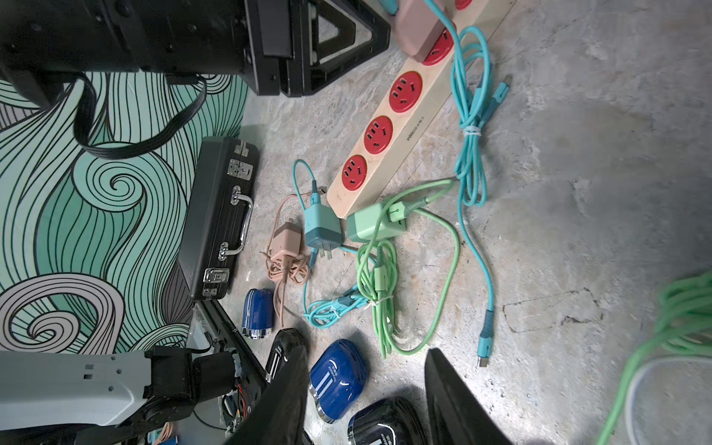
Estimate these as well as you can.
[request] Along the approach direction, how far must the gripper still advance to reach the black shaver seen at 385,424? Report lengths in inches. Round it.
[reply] 2 in
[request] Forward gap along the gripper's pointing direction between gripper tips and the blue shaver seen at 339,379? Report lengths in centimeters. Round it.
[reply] 9 cm
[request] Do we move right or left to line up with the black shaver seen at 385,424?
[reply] right
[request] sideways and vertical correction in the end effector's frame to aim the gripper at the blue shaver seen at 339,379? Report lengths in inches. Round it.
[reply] 1 in left, 6 in down
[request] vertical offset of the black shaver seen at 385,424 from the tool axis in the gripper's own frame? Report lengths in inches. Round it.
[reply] 6 in down
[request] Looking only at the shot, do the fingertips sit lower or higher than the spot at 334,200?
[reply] lower
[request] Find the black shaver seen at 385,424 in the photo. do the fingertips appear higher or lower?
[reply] higher
